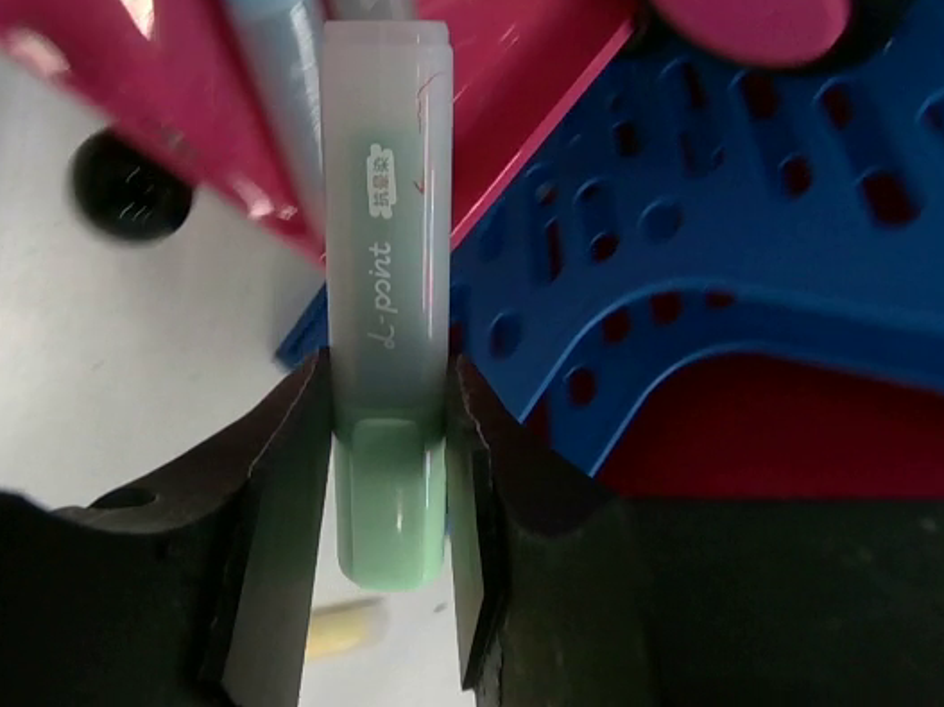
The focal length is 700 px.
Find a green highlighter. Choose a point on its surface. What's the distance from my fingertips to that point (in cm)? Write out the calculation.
Where the fingertips would meet: pixel (390, 366), depth ≈ 14.9 cm
Green highlighter: pixel (386, 72), depth ≈ 11.5 cm
Forward = object depth - fingertip depth = 11.5 - 14.9 = -3.4 cm
Right of the fingertips ≈ 0.1 cm
Down from the fingertips ≈ -5.2 cm
Distance = √(forward² + right² + down²) = √((-3.4)² + 0.1² + (-5.2)²) = 6.2 cm
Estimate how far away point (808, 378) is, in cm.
24.5
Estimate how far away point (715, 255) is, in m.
0.199
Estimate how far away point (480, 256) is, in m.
0.259
